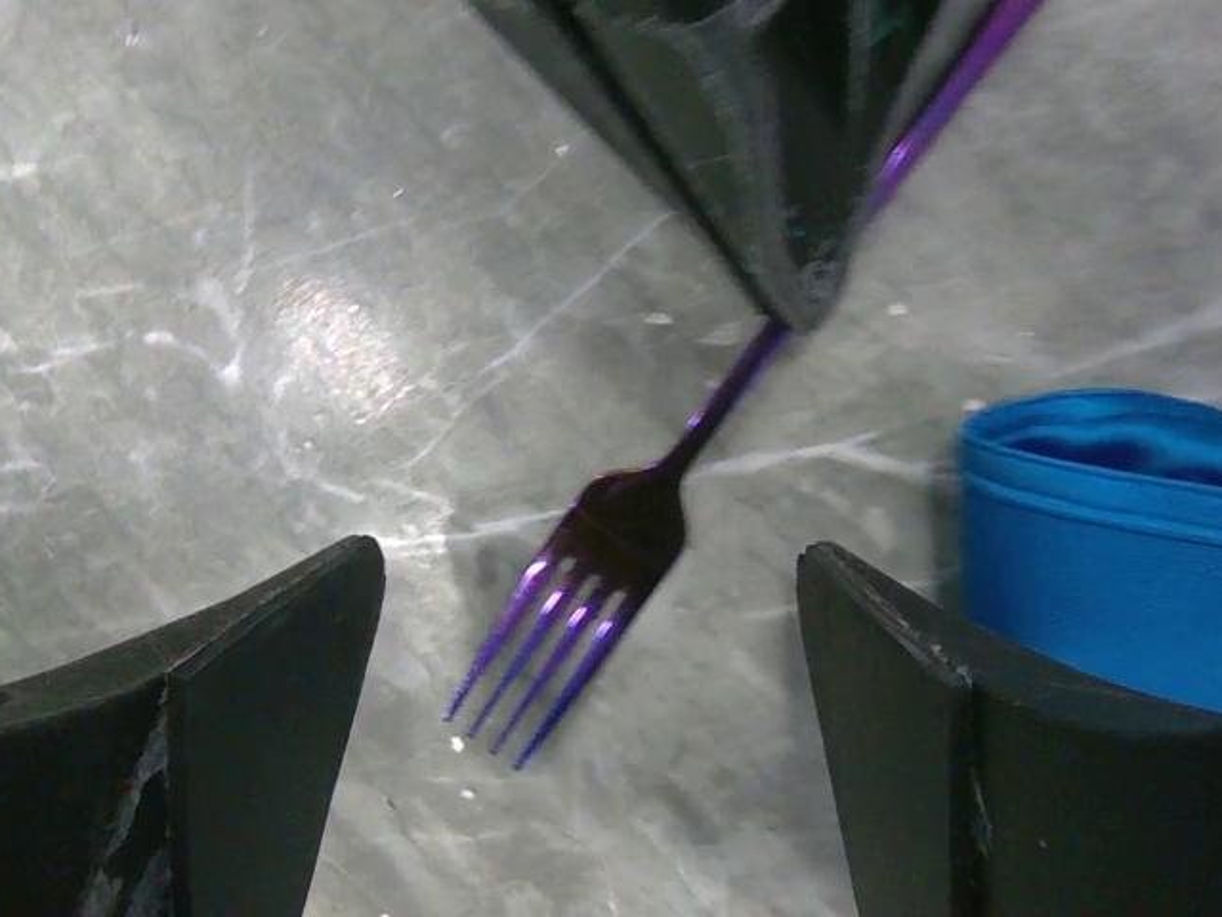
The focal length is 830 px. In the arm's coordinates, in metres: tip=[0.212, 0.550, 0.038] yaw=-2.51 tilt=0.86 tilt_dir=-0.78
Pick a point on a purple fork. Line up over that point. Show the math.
Purple fork: at (610, 553)
Where the gripper would land: (612, 544)
Error right in the picture ≈ 0.000 m
Error up in the picture ≈ -0.002 m
Picture right, in the arm's axes = (cos(yaw), sin(yaw)) = (cos(-2.51), sin(-2.51)) = (-0.807, -0.590)
Picture up, in the arm's axes = (-sin(yaw), cos(yaw)) = (0.590, -0.807)
Move = error right × picture right + error up × picture up = 0.000 × (-0.807, -0.590) + (-0.002) × (0.590, -0.807) = (-0.001, 0.002) m
Goal = tip + move = (0.212, 0.550) + (-0.001, 0.002) = (0.211, 0.552) m
Distance to move = √((-0.001)² + 0.002²) = 0.002 m
Lined up to begin with (within 0.02 m)? 0.002 < 0.02, so yes
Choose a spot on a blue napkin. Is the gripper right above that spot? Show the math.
Blue napkin: at (1188, 558)
Where the gripper would land: (612, 544)
Error right in the picture ≈ 0.094 m
Error up in the picture ≈ 0.003 m
Picture right, in the arm's axes = (cos(yaw), sin(yaw)) = (cos(-2.51), sin(-2.51)) = (-0.807, -0.590)
Picture up, in the arm's axes = (-sin(yaw), cos(yaw)) = (0.590, -0.807)
Move = error right × picture right + error up × picture up = 0.094 × (-0.807, -0.590) + 0.003 × (0.590, -0.807) = (-0.074, -0.058) m
Goal = tip + move = (0.212, 0.550) + (-0.074, -0.058) = (0.138, 0.492) m
Distance to move = √((-0.074)² + (-0.058)²) = 0.094 m
Lined up (within 0.02 m)? 0.094 ≥ 0.02, so no
